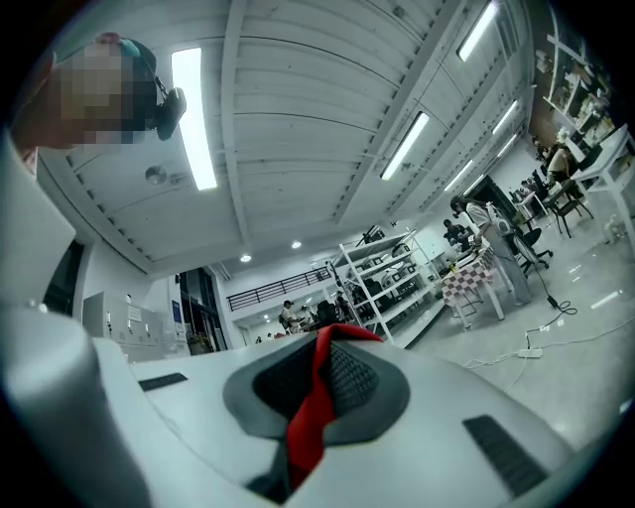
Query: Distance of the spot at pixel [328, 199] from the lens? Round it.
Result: 2.7m
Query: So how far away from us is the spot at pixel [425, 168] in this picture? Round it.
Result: 2.8m
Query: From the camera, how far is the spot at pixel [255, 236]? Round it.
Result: 2.6m
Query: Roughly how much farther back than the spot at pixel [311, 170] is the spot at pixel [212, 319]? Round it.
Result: 2.7m
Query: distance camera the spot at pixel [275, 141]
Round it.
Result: 1.4m
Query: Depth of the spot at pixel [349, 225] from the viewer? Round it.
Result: 3.4m
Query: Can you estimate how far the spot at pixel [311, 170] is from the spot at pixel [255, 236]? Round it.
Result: 1.5m
